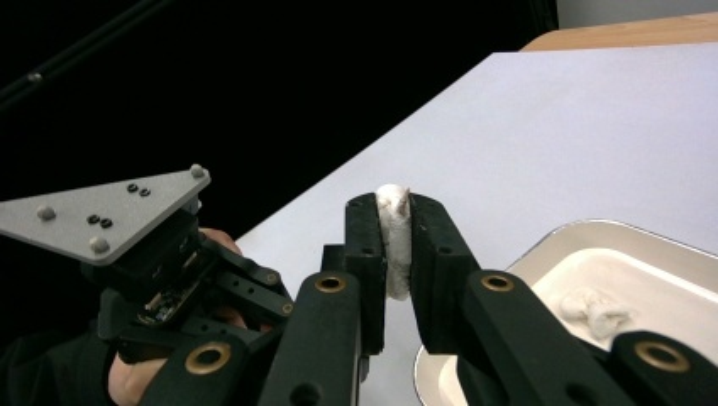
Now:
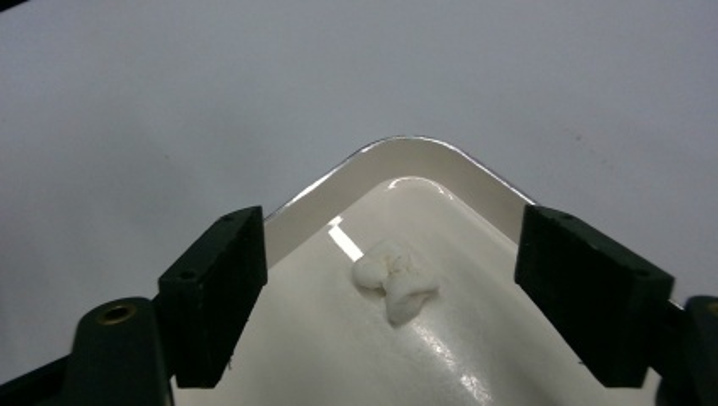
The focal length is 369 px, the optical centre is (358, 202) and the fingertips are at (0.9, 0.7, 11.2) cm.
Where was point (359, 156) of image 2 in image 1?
[551, 237]
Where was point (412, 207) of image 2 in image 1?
[598, 267]
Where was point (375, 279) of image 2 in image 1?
[577, 309]
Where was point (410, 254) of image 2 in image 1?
[602, 295]
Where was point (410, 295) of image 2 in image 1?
[606, 315]
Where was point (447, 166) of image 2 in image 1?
[621, 237]
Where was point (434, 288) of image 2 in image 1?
[625, 312]
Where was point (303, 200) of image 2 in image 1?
[516, 268]
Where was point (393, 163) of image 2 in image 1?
[577, 240]
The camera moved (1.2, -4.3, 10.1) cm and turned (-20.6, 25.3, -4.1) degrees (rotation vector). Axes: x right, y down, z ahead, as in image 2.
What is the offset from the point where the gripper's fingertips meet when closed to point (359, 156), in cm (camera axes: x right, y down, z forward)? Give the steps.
In image 1: (551, 237)
Lens distortion: small
Without the rotation = (551, 237) rotated by (20.6, -25.3, 4.1) degrees = (376, 111)
Disparity in y = 111 - 156 = -45 px
Pixels from centre = 111 - 202 = -91 px
Depth = (focal length * move down - pixels from centre * move ahead) / disparity = (369 * (-4.3) - (-91) * 10.1) / (-45) = (-1586.7 - (-919.1)) / (-45) = -667.6 / (-45) = 14.8 cm
Right of the camera = (x - centre x) * depth / focal length = (359 - 358) * 14.8 / 369 = 0.0 cm
Down from the camera = (y - centre y) * depth / focal length = (156 - 202) * 14.8 / 369 = -1.8 cm
From the fingertips = (right, down, depth) - fingertips = (0.0, -1.8, 14.8) - (0.9, 0.7, 11.2) = (-0.9, -2.5, 3.6) cm
Between the fingers? no
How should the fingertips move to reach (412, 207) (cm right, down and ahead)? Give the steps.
In image 1: (598, 267)
Lens distortion: small
Without the rotation = (598, 267) rotated by (20.6, -25.3, 4.1) degrees = (407, 140)
Disparity in y = 140 - 207 = -67 px
Pixels from centre = 140 - 202 = -62 px
Depth = (focal length * move down - pixels from centre * move ahead) / disparity = (369 * (-4.3) - (-62) * 10.1) / (-67) = (-1586.7 - (-626.2)) / (-67) = -960.5 / (-67) = 14.3 cm
Right of the camera = (x - centre x) * depth / focal length = (412 - 358) * 14.3 / 369 = 2.1 cm
Down from the camera = (y - centre y) * depth / focal length = (207 - 202) * 14.3 / 369 = 0.2 cm
From the fingertips = (right, down, depth) - fingertips = (2.1, 0.2, 14.3) - (0.9, 0.7, 11.2) = (1.2, -0.5, 3.1) cm
Between the fingers? no
